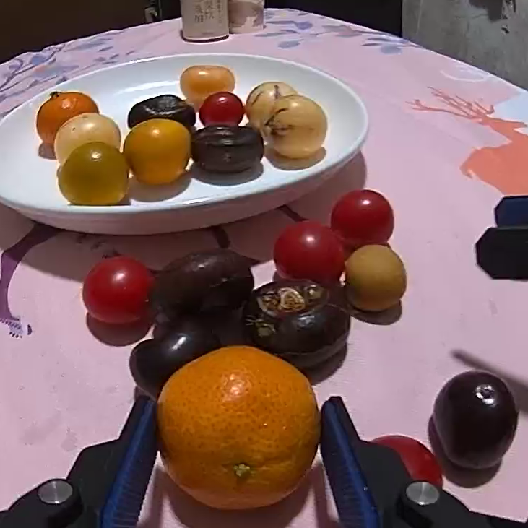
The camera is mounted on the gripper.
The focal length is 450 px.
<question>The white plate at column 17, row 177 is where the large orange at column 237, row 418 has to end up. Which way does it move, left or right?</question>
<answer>Left.</answer>
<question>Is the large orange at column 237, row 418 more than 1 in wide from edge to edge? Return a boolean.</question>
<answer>True</answer>
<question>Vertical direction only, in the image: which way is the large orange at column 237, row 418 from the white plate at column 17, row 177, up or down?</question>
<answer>Down.</answer>
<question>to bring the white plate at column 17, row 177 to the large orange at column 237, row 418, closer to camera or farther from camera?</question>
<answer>Closer.</answer>
